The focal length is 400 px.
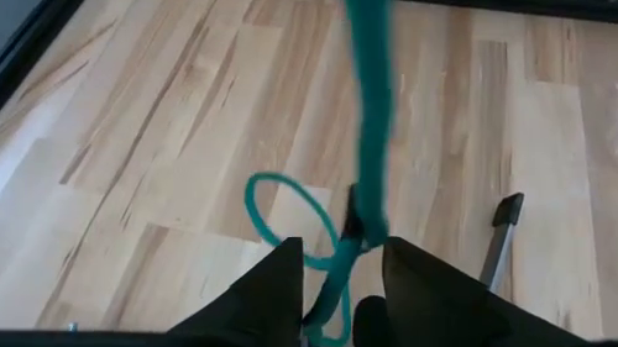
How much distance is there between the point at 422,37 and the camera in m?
0.38

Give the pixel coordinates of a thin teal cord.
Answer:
[365, 109]

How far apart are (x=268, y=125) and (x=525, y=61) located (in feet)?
0.76

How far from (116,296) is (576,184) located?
0.33 meters

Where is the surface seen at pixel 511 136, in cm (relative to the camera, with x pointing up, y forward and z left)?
(2.9, 31.6, -15.7)

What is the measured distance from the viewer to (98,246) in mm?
284

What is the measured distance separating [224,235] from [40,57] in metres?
0.28

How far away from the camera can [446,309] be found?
0.07 m

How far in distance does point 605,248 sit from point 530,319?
0.865 ft

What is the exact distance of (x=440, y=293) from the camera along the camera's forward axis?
0.230ft

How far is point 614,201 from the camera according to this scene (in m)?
0.28

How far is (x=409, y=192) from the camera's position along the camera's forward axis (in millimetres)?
296

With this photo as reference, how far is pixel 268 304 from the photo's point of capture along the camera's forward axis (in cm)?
6.5

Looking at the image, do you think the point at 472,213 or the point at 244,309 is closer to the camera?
the point at 244,309

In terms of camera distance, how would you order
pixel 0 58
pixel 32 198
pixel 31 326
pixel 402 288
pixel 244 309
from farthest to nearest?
pixel 0 58 → pixel 32 198 → pixel 31 326 → pixel 402 288 → pixel 244 309

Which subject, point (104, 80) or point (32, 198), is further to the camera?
point (104, 80)

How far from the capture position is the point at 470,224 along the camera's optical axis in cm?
28.1

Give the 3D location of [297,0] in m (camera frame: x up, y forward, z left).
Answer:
(0.175, 0.411, 0.012)
